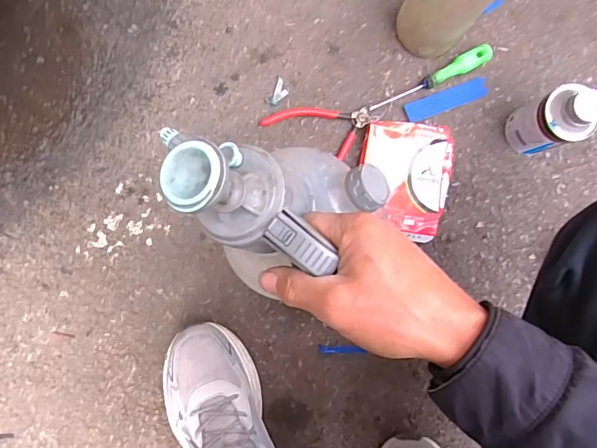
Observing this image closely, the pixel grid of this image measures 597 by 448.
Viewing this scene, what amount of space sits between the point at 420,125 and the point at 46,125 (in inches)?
19.12

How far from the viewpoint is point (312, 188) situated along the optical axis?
0.342m

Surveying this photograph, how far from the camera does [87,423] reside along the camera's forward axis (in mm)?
546

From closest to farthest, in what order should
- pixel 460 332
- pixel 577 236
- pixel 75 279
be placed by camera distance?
pixel 460 332 < pixel 577 236 < pixel 75 279

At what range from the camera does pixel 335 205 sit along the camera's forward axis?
0.350 meters

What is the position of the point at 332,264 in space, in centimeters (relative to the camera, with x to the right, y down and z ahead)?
(2.2, 2.5, 26.9)

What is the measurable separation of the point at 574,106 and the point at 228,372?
495 mm

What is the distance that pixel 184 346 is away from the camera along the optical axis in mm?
503

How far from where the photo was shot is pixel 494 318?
0.242 metres

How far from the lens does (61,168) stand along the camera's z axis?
21.68 inches

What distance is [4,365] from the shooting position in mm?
542

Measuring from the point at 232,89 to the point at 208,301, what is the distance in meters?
0.280

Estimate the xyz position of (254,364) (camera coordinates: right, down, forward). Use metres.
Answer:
(-0.057, 0.181, 0.548)

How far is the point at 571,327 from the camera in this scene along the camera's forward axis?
31.4 cm

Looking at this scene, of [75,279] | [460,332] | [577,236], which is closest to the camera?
[460,332]

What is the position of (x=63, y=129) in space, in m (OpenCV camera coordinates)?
(-0.304, -0.123, 0.551)

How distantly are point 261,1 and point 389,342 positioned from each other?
1.618 feet

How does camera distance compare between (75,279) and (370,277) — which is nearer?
(370,277)

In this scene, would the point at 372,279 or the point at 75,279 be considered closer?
the point at 372,279

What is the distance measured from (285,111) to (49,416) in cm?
49.7

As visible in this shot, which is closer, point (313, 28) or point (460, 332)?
point (460, 332)

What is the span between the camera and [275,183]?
0.920ft

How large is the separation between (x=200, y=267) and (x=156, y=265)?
0.058 metres
